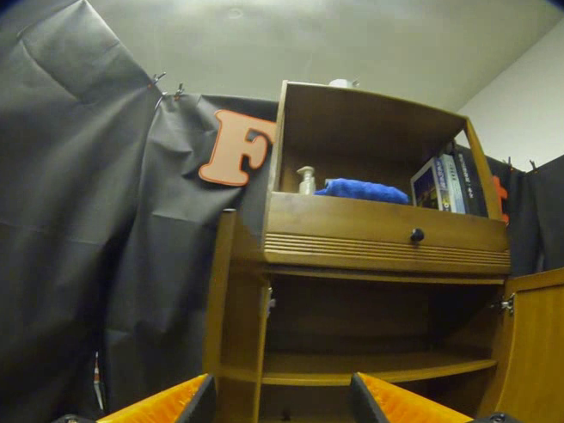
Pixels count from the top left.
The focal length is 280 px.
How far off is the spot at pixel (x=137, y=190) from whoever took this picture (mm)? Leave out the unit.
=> 704
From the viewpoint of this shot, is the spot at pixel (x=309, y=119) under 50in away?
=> Yep.
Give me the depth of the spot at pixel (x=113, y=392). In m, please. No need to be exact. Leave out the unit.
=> 0.45
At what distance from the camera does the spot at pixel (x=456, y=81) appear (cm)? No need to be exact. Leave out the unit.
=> 160
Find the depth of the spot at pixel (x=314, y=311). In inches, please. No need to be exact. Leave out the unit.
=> 28
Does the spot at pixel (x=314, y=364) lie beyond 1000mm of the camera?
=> Nope.
